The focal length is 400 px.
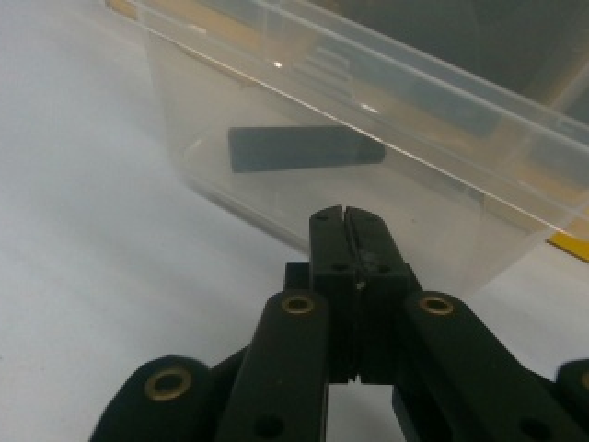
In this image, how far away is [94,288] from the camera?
0.143 m

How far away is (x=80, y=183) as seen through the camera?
16.7 cm

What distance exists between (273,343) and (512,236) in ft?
0.249

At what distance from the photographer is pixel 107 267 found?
0.148 metres

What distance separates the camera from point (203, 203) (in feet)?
0.559

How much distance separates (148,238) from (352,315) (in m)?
0.106

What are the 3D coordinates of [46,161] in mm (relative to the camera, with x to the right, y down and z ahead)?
(-105, -25, 171)

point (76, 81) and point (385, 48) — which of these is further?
point (76, 81)

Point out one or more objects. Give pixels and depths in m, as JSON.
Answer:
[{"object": "drawer", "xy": [468, 120], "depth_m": 0.072}]

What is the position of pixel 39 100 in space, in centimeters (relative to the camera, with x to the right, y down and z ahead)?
(-12.1, -5.7, 19.1)

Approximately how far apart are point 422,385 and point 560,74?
0.460 feet

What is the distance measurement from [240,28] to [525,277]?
0.515 ft

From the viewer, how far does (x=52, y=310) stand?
0.450 feet

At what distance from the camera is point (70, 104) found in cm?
19.2

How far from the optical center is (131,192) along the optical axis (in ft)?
0.552

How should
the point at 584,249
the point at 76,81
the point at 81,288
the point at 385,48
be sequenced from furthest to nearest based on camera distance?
the point at 76,81 → the point at 584,249 → the point at 81,288 → the point at 385,48

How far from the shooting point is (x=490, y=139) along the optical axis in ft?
0.236

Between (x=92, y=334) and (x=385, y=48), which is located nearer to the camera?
(x=385, y=48)
